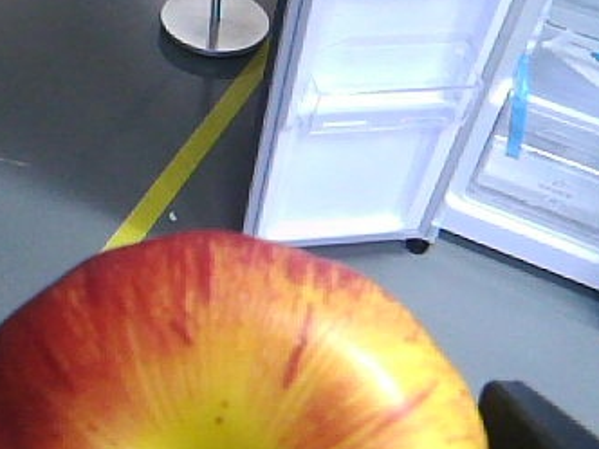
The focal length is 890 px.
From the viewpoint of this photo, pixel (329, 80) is 1.4 meters away.
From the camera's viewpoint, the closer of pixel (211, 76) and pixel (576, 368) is pixel (576, 368).
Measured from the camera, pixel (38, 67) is 2.0 meters away.
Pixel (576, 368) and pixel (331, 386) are 1.7 meters apart.
